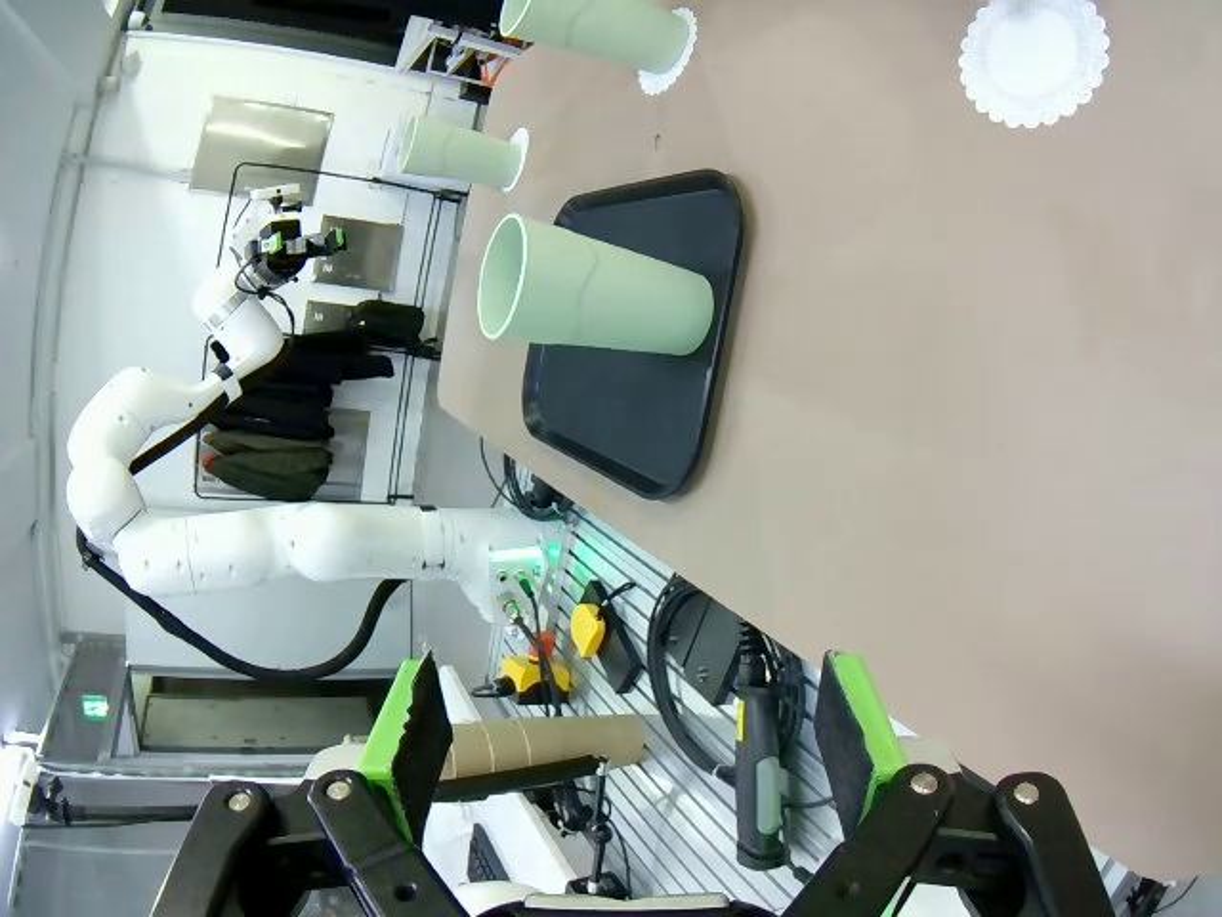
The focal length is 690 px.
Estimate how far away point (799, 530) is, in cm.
42.4
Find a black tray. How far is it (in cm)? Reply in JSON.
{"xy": [621, 411], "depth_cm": 61.9}
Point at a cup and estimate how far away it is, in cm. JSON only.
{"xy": [554, 285], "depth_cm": 43.1}
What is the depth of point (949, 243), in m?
0.331
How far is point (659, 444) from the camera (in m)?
0.564
